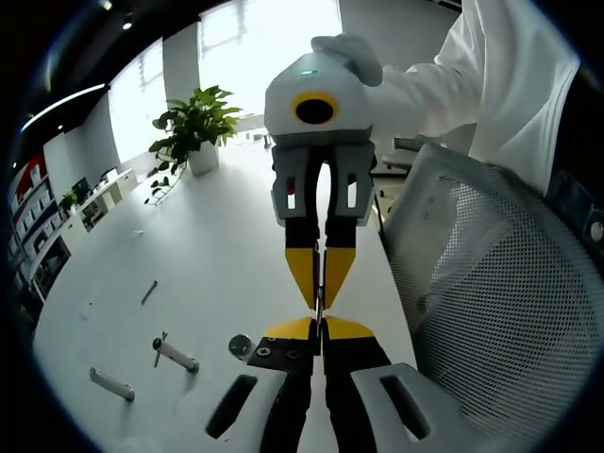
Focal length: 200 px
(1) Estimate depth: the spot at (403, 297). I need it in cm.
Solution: Roughly 24.2 cm from the viewpoint.
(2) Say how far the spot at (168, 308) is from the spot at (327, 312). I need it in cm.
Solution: I get 22.7 cm.
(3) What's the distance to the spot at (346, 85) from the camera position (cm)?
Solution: Estimated at 9.4 cm.
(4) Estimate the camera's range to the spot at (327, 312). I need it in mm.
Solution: 212 mm from the camera.
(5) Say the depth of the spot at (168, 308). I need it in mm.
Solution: Somewhere near 217 mm.
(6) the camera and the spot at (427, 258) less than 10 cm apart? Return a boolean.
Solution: False
